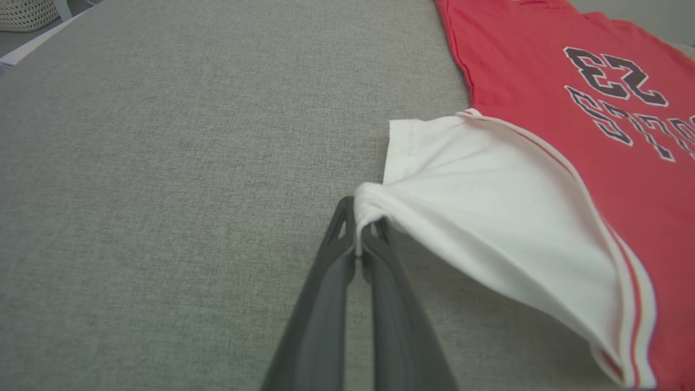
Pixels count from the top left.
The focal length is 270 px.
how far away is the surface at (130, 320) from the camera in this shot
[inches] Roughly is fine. 4 in.
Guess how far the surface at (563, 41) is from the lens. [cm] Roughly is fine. 27 cm.
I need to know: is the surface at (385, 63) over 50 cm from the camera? No.
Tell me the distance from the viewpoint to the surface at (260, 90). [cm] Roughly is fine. 19 cm.
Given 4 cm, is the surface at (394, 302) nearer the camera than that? No.
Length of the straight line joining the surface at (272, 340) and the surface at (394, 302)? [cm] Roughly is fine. 8 cm.
